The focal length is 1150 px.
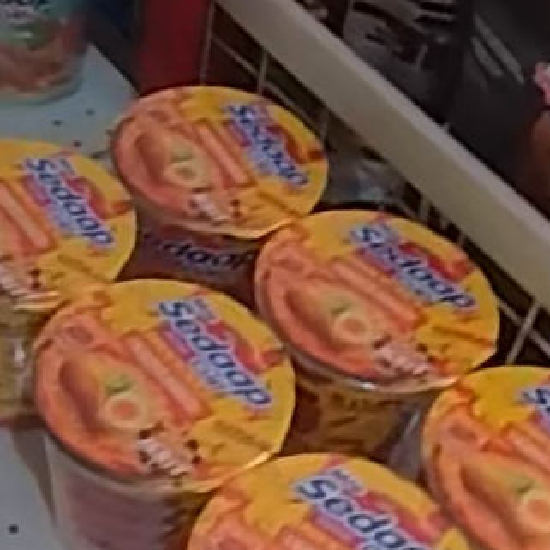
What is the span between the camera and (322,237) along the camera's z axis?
54.1 cm

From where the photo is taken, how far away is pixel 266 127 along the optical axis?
593 millimetres

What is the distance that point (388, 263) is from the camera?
0.538 m

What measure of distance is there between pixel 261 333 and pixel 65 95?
31.3 cm

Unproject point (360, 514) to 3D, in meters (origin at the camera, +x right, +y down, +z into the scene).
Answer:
(0.033, 0.092, 0.440)

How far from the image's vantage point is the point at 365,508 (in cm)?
44.3

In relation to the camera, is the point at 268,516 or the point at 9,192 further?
the point at 9,192

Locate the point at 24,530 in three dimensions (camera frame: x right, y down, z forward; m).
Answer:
(-0.118, 0.120, 0.527)

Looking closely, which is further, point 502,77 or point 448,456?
point 502,77

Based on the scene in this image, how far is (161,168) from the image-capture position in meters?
0.563

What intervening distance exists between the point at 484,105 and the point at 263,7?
5.51 inches

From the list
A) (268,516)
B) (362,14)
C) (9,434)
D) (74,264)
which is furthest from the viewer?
(362,14)

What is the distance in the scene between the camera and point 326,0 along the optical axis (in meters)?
0.637

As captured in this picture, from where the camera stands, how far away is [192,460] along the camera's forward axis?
0.443 metres

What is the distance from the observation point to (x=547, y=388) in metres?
0.500

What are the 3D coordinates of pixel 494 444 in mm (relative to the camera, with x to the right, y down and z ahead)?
(89, 69, 473)

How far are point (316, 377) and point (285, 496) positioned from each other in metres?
0.069

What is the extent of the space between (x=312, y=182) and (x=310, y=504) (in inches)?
7.29

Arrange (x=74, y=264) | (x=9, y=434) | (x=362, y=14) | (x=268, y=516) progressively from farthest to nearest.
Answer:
(x=362, y=14)
(x=9, y=434)
(x=74, y=264)
(x=268, y=516)

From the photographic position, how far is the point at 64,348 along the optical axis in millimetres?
470

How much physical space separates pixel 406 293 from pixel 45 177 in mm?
177

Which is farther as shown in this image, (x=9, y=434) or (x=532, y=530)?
(x=9, y=434)

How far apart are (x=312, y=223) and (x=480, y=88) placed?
112 millimetres
